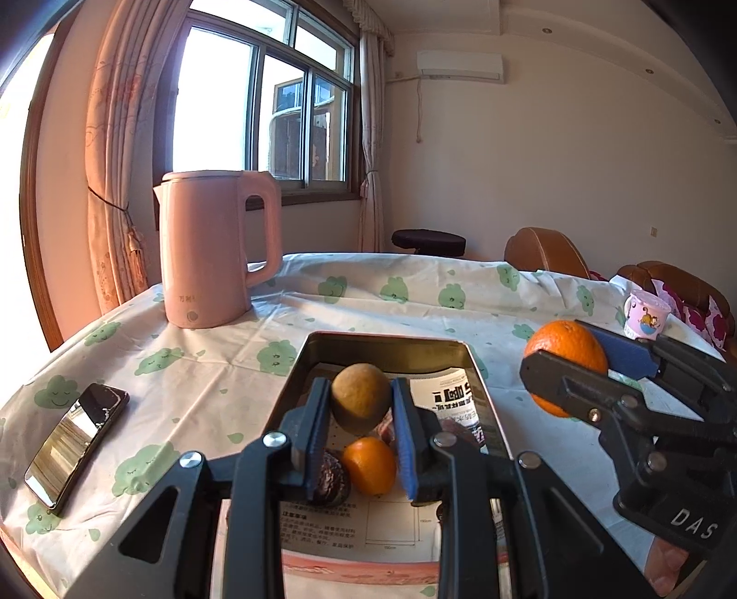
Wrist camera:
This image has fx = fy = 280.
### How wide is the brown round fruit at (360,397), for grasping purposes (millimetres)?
Around 24 millimeters across.

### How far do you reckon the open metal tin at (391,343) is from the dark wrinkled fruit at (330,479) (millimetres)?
~146 millimeters

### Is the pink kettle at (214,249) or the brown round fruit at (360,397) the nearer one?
The brown round fruit is the nearer one.

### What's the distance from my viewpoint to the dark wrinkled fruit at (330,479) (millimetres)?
Estimated at 141 millimeters.

